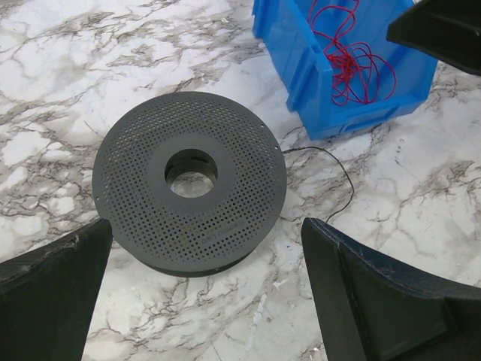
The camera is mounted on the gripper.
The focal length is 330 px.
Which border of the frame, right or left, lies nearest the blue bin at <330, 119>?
Right.

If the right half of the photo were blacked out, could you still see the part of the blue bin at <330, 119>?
No.

